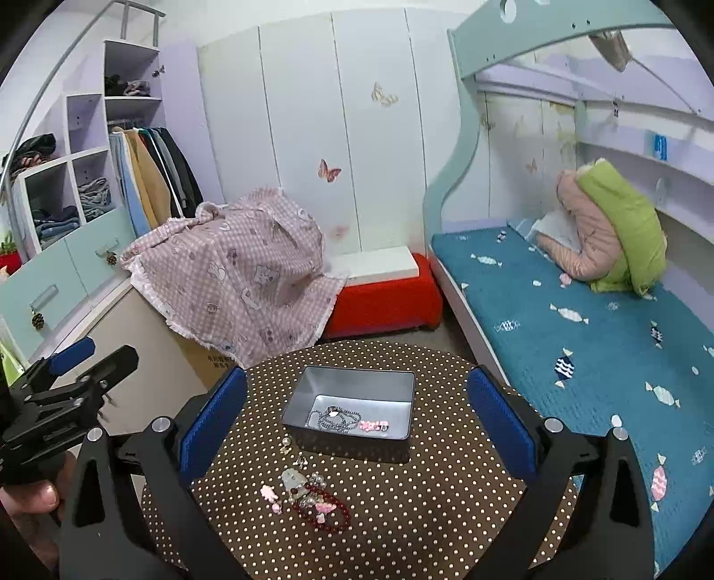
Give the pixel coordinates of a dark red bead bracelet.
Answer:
(328, 511)

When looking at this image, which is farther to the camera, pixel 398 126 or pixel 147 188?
pixel 398 126

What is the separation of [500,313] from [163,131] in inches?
69.90

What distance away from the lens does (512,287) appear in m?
1.004

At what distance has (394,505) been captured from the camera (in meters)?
0.229

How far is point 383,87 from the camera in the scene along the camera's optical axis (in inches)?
44.48

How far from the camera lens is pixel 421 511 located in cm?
21.7

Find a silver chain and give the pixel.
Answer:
(335,418)

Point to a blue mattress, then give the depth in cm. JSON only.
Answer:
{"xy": [580, 321], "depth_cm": 74.7}

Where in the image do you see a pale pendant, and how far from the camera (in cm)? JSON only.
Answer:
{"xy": [292, 480], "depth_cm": 26.2}

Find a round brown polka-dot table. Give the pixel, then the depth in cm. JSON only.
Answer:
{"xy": [402, 513], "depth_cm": 21.9}

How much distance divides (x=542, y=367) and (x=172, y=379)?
4.549 feet

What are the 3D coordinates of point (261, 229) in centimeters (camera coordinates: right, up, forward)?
(-37.4, 24.0, 102.5)

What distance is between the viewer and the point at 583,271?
34.67 inches

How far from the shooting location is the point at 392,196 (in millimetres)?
1443

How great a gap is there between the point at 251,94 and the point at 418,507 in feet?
5.485

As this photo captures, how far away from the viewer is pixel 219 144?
4.047 feet

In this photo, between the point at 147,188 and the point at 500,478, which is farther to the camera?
the point at 147,188

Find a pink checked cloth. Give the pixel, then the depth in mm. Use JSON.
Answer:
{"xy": [241, 272], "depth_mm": 876}

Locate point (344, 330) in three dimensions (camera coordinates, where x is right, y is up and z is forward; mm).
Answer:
(-64, -208, 1437)

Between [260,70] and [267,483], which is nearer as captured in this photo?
[267,483]

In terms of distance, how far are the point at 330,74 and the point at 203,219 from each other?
961 millimetres

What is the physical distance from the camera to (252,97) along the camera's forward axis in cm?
112.1
